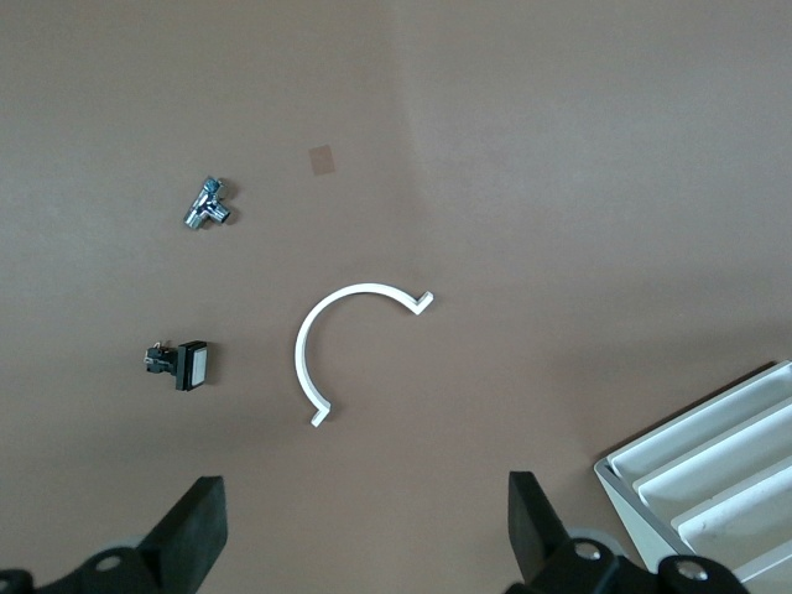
Determine how far the end effector tips are from the white curved strip located at [416, 306]. approx. 37.3 cm
